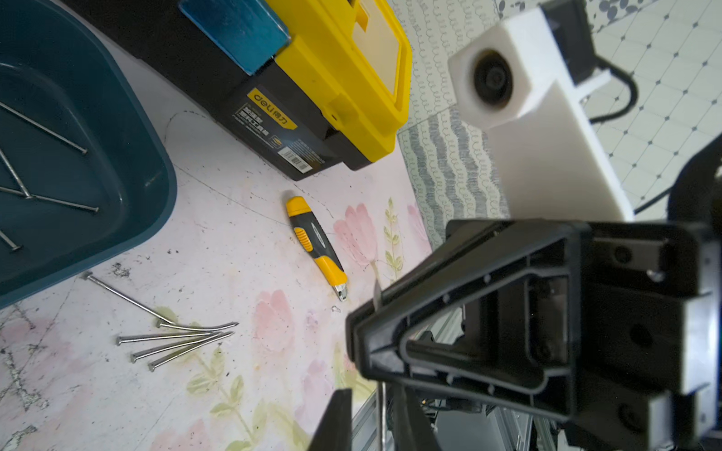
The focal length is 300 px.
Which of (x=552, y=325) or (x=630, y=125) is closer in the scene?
(x=552, y=325)

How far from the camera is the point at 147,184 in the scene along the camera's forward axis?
25.1 cm

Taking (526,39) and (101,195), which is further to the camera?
(101,195)

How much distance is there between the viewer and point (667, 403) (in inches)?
3.43

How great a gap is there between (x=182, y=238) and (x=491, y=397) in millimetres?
296

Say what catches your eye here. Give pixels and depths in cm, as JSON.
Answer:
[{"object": "desktop", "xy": [85, 415], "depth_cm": 22.2}, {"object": "thin grey metal nails", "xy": [169, 336], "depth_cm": 27.0}]

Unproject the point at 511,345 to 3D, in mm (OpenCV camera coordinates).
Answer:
(57, 42, 112)

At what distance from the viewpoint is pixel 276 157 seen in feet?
1.261

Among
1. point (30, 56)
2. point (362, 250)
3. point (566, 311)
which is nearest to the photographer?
point (566, 311)

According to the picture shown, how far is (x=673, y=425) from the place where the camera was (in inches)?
3.49

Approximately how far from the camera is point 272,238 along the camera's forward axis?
380 millimetres

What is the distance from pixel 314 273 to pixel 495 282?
0.341m

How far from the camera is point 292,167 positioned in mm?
394

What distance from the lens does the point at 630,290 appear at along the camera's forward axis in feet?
0.308

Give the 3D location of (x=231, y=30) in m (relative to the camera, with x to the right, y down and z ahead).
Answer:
(-0.101, -0.142, 0.246)

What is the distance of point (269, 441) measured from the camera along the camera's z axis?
1.044ft

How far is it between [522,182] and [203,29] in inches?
10.14

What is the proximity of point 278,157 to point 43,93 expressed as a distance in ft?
0.654
